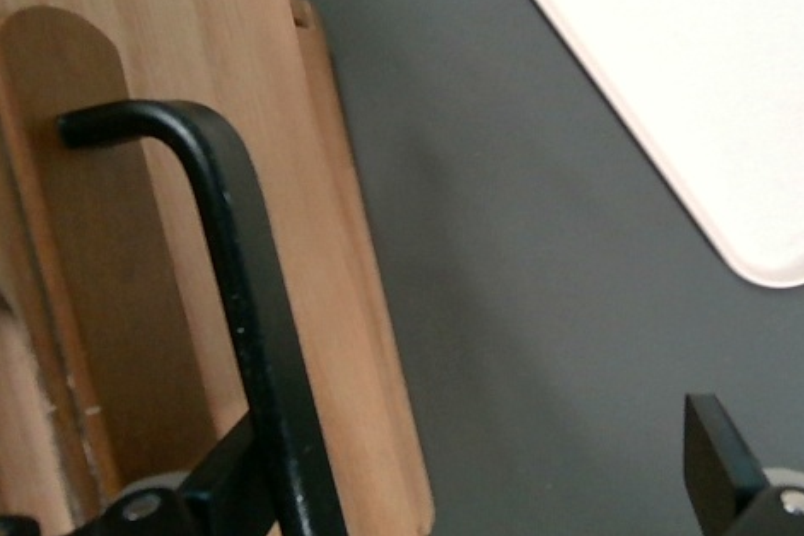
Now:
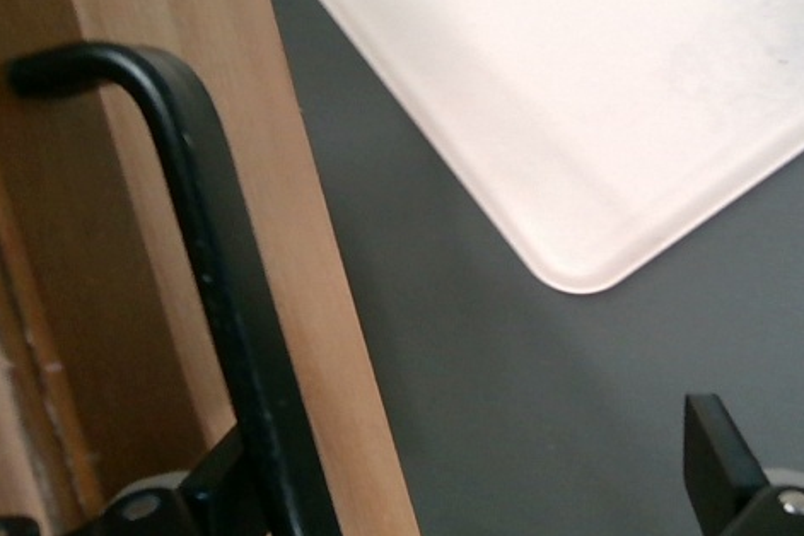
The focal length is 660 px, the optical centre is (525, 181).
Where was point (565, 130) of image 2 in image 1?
[771, 120]
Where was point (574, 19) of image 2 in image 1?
[787, 7]
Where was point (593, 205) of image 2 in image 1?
[795, 197]
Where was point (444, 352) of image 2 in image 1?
[624, 346]
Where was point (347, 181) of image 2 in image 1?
[532, 167]
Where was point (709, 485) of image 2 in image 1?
on the gripper
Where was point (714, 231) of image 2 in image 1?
out of view
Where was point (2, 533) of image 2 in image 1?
on the gripper
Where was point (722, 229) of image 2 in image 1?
out of view
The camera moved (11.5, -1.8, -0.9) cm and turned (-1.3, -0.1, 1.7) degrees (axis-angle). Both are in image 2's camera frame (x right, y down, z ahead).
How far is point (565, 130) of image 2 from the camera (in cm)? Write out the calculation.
In image 1: (771, 120)
Lens distortion: small
Without the rotation = (771, 120) rotated by (1.3, 0.1, -1.7) degrees = (771, 98)
Shift in x = 771 - 565 = 206 px
Pixels from centre = 771 - 525 = 246 px
Depth = (focal length × move right - pixels from centre × move ahead) / shift = (660 × 11.5 - 246 × (-0.9)) / 206 = (7590 - (-221.4)) / 206 = 7811.4 / 206 = 37.9 cm
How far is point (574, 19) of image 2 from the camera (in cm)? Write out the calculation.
In image 1: (787, 7)
Lens distortion: small
Without the rotation = (787, 7) rotated by (1.3, 0.1, -1.7) degrees = (784, -17)
Shift in x = 784 - 574 = 210 px
Pixels from centre = 784 - 525 = 259 px
Depth = (focal length × move right - pixels from centre × move ahead) / shift = (660 × 11.5 - 259 × (-0.9)) / 210 = (7590 - (-233.1)) / 210 = 7823.1 / 210 = 37.3 cm
